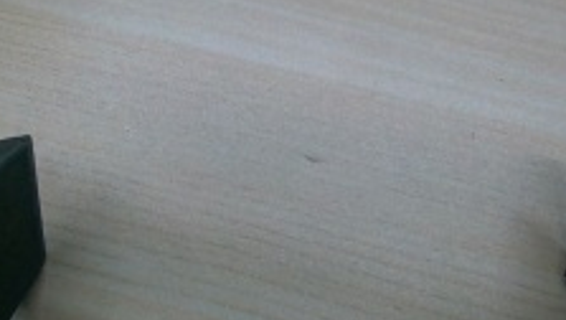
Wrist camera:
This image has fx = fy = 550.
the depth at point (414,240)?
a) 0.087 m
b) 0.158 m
a
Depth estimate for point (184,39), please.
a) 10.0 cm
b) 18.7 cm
a
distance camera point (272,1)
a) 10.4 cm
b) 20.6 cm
a
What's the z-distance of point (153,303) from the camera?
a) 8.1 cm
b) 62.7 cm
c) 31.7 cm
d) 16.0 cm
a
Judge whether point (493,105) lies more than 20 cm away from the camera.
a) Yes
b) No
b
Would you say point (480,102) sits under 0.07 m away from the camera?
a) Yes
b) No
b
